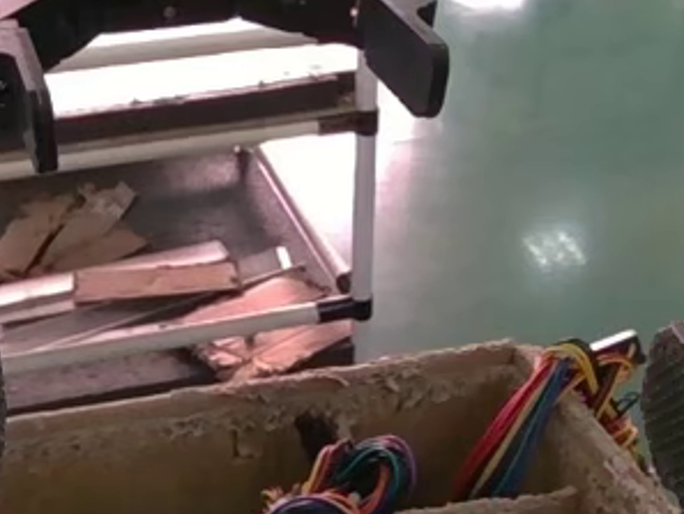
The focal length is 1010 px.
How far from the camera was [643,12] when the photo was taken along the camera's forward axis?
4.013 meters

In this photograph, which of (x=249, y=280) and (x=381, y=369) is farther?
(x=249, y=280)

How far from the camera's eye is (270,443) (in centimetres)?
47.6

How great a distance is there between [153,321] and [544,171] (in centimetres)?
170.4

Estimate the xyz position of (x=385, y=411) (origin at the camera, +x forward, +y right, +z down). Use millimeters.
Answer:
(492, 20, 76)

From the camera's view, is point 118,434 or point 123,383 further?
point 123,383

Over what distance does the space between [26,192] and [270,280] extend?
0.536 meters

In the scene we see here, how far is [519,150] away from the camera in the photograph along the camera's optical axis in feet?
9.929

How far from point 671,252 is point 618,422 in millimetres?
2209

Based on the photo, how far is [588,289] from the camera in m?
2.431

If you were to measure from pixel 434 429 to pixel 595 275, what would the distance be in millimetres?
2057

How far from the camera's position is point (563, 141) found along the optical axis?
10.125 ft

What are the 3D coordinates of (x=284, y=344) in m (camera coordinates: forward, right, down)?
(1.419, -0.084, 0.125)

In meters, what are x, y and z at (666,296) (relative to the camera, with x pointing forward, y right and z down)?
(2.422, 0.753, 0.095)

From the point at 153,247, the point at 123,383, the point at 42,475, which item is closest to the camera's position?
the point at 42,475

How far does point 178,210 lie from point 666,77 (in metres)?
2.251

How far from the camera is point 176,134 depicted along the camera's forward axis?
117.2 centimetres

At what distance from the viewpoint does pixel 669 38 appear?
3.767m

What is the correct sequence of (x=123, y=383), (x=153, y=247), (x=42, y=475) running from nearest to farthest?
(x=42, y=475) < (x=123, y=383) < (x=153, y=247)

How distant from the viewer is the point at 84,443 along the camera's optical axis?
1.485 ft

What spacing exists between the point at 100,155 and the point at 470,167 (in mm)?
1918

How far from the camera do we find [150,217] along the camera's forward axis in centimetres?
173.9
